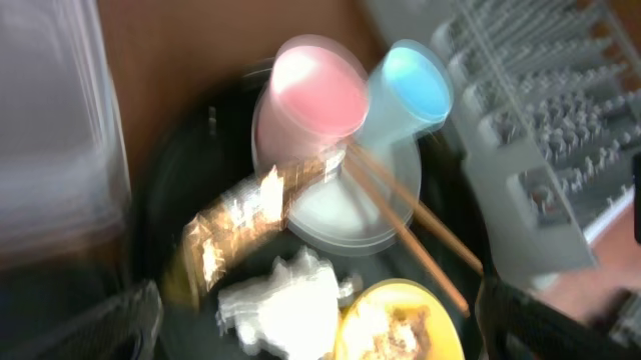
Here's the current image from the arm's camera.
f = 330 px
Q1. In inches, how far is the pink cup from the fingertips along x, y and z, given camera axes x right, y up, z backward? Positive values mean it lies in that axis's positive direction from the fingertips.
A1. (-0.2, 3.5, -5.7)

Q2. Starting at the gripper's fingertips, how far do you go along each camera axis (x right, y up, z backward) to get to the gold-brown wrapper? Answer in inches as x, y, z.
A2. (-2.3, 0.1, -5.8)

